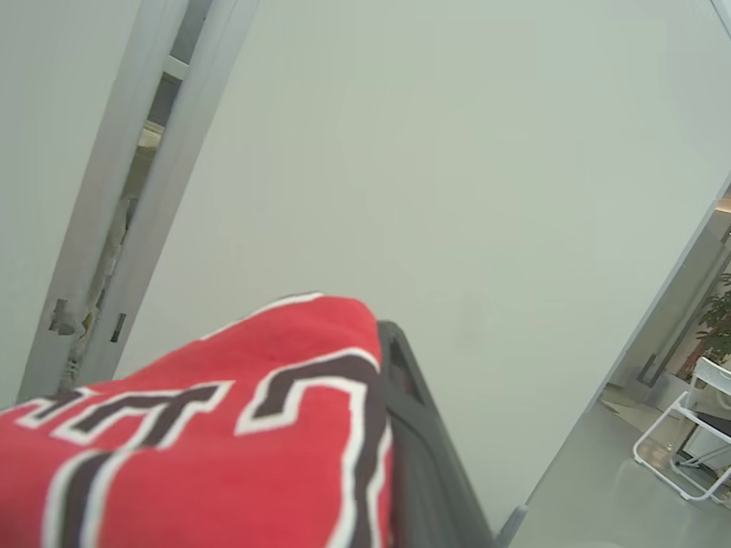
- Judging by depth only, is the spot at pixel [506, 383] nearer to the viewer than the spot at pixel [134, 334]? (yes/no)
- no
- depth check: the spot at pixel [625, 214] vs the spot at pixel [486, 170], which is farther
- the spot at pixel [625, 214]
- What is the distance between the camera and the spot at pixel [561, 5]? Measure in centimeters. A rough figure will do.
- 58 cm
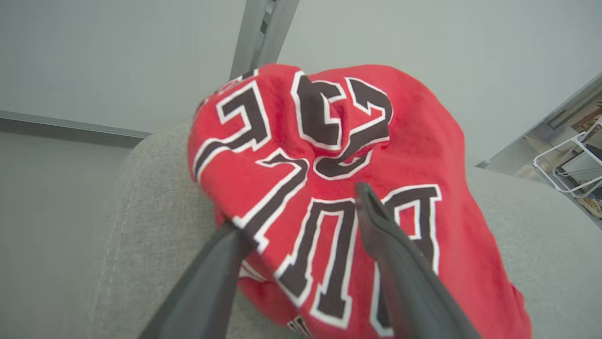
- Judging by depth only, is the spot at pixel [441, 73] nearer to the viewer than the spot at pixel [188, 51]? (yes/no)
- no
- depth check: the spot at pixel [500, 71] vs the spot at pixel [205, 16], which is farther
- the spot at pixel [500, 71]
- What is the distance between the camera and the spot at pixel [396, 123]? Measure in centimeters. A rough figure will do.
- 14 cm
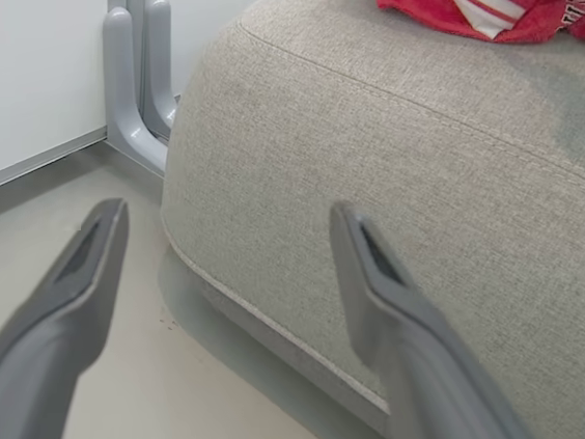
- Judging by depth only, is the grey post at pixel [131, 40] nearer to the viewer than the spot at pixel [478, 179]? (yes/no)
- no
- What is the distance between the camera and the spot at pixel [293, 136]? Measure in centimeters. A rough figure will do.
- 36 cm
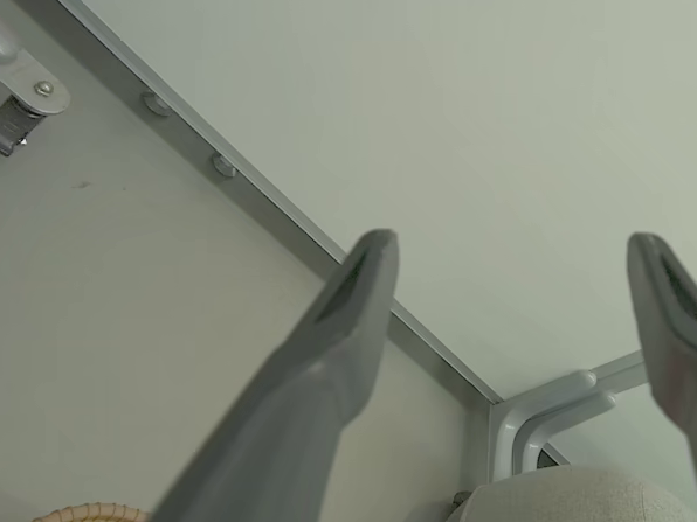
- Judging by depth only, is the spot at pixel [233, 310] nearer to the viewer than the spot at pixel [87, 444]? (yes/no)
- no
- What is the distance between the camera and the spot at pixel [91, 487]? Measure in centimeters. A rough figure will do.
- 55 cm
